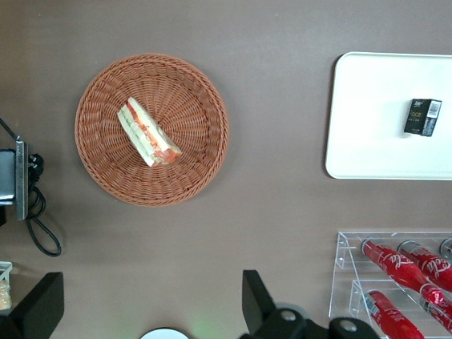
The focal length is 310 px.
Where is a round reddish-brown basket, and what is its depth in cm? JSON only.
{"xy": [99, 155], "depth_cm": 62.4}
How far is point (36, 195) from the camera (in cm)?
66.3
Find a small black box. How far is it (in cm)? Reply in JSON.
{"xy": [422, 117], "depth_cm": 62.9}
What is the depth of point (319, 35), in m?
0.629
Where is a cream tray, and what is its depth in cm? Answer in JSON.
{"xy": [363, 115], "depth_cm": 65.9}
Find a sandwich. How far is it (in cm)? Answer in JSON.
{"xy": [150, 132], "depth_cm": 54.9}
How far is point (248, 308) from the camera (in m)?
0.135
